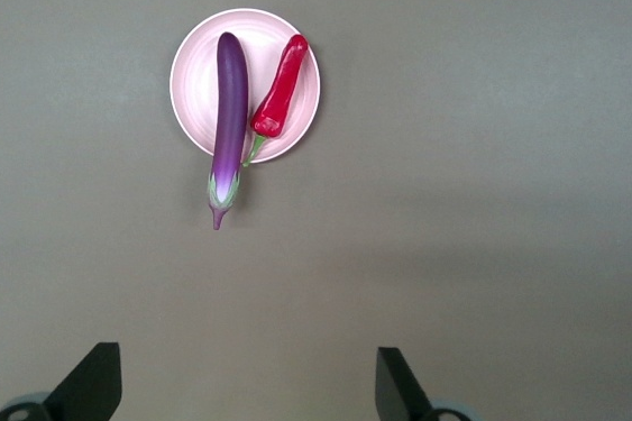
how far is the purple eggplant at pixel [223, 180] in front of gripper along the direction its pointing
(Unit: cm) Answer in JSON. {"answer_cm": 38.8}
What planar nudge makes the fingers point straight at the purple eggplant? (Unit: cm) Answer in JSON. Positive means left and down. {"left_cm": 5.6, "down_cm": -6.3}
